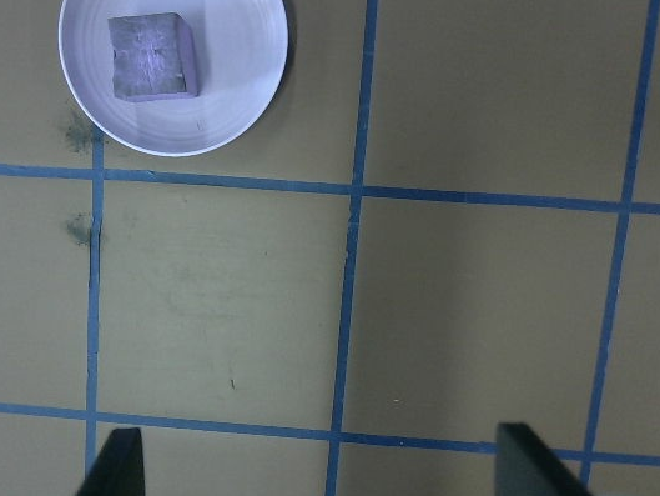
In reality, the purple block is 69 millimetres wide.
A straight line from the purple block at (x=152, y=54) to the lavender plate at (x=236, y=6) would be 97 millimetres long.
